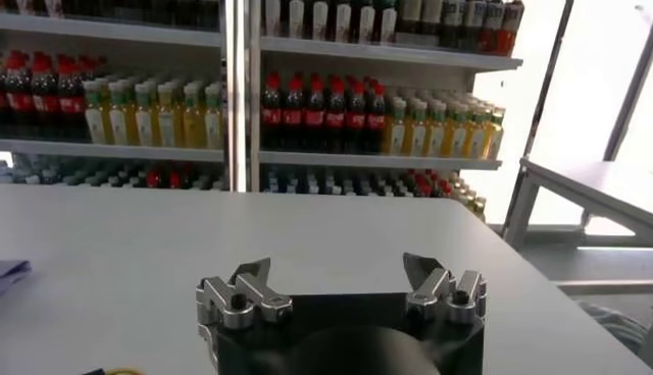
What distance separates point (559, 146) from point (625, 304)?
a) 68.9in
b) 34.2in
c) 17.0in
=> b
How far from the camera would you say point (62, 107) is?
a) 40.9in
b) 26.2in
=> a
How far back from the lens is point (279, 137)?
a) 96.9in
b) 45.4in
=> b
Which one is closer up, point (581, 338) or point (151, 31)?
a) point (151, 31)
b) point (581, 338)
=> b
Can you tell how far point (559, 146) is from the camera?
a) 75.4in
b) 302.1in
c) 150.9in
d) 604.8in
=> a
